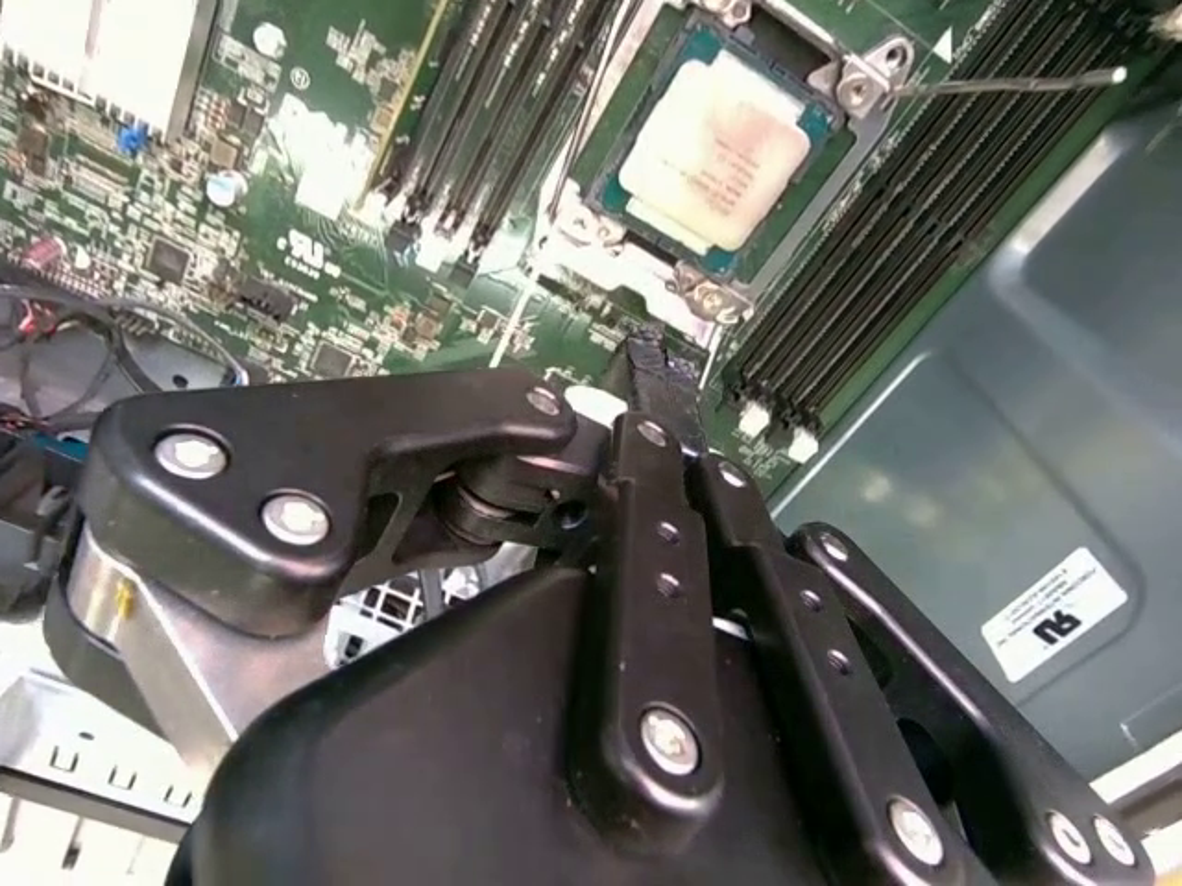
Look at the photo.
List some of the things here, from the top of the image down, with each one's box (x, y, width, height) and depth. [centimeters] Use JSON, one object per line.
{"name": "green motherboard", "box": [0, 0, 1156, 489], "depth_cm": 21.9}
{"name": "black memory slot", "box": [724, 0, 417, 413], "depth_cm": 21.6}
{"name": "black memory slot", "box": [408, 0, 122, 216], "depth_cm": 19.4}
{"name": "black memory slot", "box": [473, 0, 142, 249], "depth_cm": 19.5}
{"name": "black memory slot", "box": [384, 0, 113, 190], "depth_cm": 19.4}
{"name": "black memory slot", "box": [441, 17, 113, 212], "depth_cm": 21.5}
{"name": "grey metal computer case", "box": [776, 109, 406, 668], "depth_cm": 18.1}
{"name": "black cable", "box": [0, 282, 249, 109], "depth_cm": 23.3}
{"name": "black cable", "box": [41, 321, 83, 109], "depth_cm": 24.1}
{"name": "black cable", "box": [113, 330, 51, 63], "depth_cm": 25.1}
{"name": "black cable", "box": [18, 338, 24, 83], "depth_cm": 24.5}
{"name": "black cable", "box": [41, 412, 61, 24], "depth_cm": 24.2}

